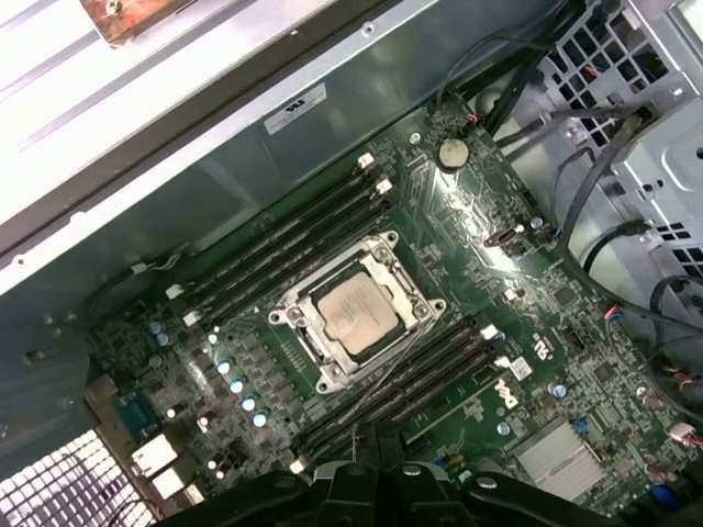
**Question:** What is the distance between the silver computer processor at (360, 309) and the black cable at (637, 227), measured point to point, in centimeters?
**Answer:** ~20.3 centimetres.

